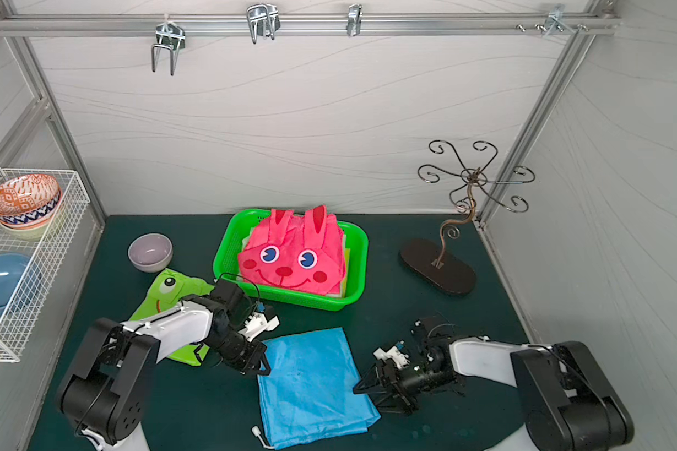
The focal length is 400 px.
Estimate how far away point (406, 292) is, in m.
1.139
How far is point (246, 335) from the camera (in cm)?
83.4
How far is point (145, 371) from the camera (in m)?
0.488
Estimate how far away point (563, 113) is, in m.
0.940
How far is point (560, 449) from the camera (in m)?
0.455
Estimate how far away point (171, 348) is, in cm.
58.5
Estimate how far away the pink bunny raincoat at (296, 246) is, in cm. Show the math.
Endpoints: (248, 237), (344, 254)
Real size ≈ 25.9 cm
Size in the image = √((344 − 248)² + (254 − 237)²) = 97 px
Distance = focal length × real size / size in the image = 400 × 25.9 / 97 = 106.8 cm
